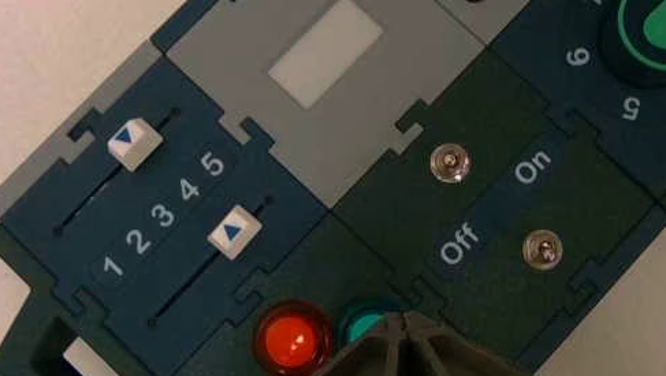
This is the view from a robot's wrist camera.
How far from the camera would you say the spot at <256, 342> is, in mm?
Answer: Around 238 millimeters.
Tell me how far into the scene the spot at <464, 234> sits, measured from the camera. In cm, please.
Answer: It's about 24.6 centimeters away.
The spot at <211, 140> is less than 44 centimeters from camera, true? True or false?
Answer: true
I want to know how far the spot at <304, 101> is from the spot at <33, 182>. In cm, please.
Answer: Estimated: 11.9 centimeters.
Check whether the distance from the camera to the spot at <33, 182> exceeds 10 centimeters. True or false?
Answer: true
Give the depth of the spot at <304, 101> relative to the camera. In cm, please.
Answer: It's 25.8 centimeters away.
